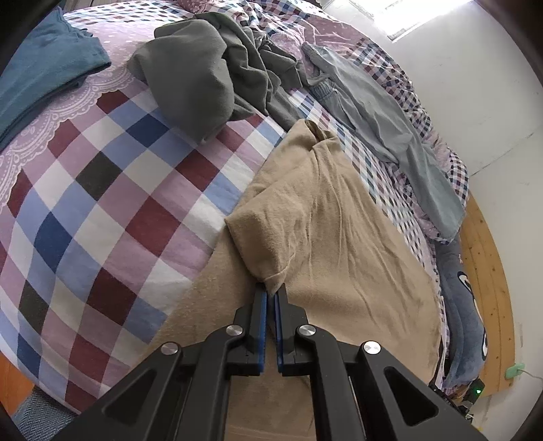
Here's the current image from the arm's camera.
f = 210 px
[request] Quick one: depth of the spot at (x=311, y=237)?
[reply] around 16.0 centimeters
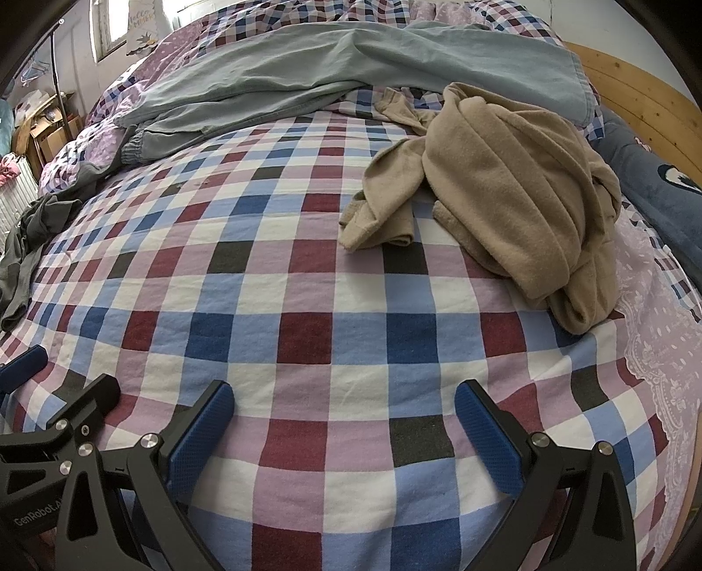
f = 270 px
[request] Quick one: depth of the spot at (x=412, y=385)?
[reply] around 10.8 centimeters
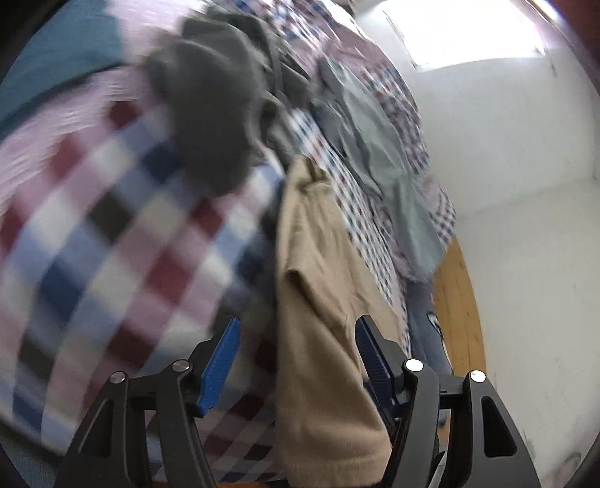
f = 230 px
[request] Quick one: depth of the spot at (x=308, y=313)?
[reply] around 13.5 centimeters
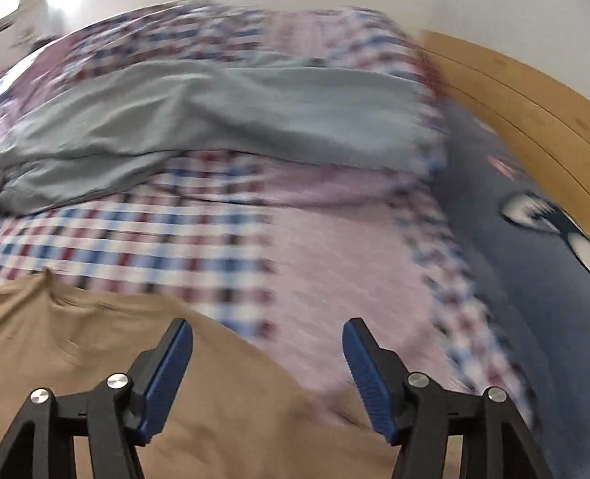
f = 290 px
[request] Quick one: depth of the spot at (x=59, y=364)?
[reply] around 21.7 centimeters
